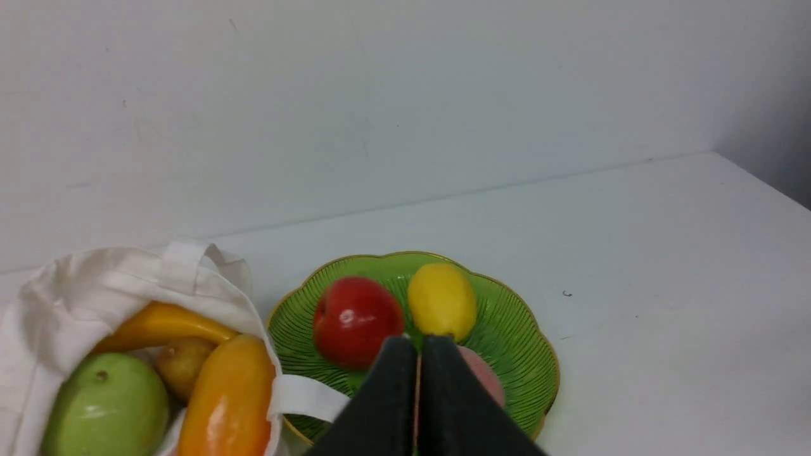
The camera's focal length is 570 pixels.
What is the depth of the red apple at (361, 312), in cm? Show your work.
Actual size ≈ 7.5 cm
Opposite edges: (321, 354), (385, 289)
Apparent size = √((385 − 321)² + (354 − 289)²) = 91 px
Distance from the camera = focal length × actual size ÷ apparent size = 570 × 7.5 ÷ 91 = 47.0 cm
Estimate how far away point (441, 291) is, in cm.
52.2
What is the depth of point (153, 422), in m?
0.384
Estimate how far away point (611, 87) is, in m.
0.780
